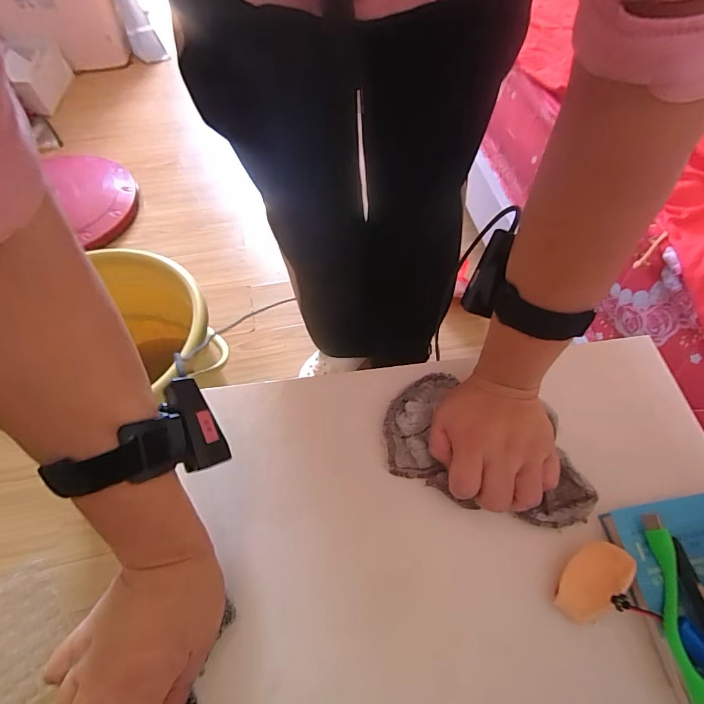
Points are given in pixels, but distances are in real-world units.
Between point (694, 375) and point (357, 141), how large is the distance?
0.533 metres

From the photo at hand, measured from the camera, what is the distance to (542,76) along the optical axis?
2.329 ft

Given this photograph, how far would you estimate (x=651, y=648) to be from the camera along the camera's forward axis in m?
0.250

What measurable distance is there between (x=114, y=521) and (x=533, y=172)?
829mm

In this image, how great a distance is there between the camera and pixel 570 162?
0.715ft

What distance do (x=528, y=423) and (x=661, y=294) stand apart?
0.368 m

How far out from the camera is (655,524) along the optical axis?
263 millimetres

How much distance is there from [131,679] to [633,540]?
0.349m

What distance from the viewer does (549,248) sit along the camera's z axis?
0.237 metres

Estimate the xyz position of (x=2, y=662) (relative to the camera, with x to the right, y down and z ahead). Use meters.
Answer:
(-0.555, 0.504, 0.663)

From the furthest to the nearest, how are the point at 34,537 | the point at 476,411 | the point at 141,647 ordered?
1. the point at 34,537
2. the point at 476,411
3. the point at 141,647

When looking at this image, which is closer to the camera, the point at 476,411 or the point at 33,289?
the point at 33,289

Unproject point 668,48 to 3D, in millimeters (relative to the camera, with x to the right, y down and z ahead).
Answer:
(126, -119, 157)

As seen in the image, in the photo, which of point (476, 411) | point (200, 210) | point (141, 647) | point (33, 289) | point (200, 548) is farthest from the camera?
point (200, 210)

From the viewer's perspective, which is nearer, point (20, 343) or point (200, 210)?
point (20, 343)

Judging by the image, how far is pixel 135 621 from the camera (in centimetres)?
24.8

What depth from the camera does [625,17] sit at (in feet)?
0.534

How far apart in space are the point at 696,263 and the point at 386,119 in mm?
427

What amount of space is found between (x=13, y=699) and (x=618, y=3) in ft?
3.415

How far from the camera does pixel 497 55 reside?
46.1cm

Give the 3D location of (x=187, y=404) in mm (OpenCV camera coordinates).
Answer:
(-118, 41, 307)

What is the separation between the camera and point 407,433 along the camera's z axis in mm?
341

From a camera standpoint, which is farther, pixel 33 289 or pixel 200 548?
pixel 200 548
